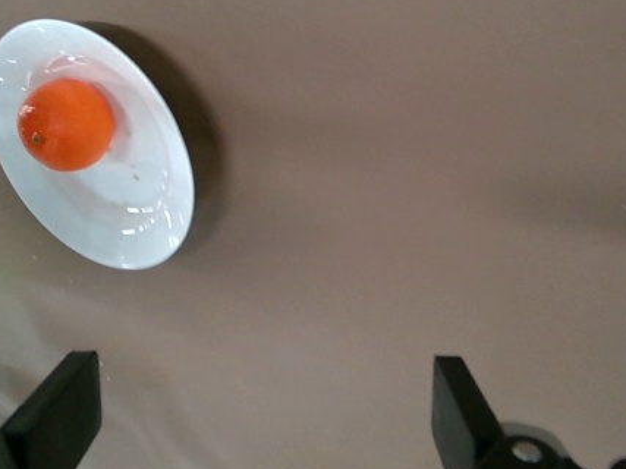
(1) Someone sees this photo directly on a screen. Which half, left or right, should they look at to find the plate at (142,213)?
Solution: left
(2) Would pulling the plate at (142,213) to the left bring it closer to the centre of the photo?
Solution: no
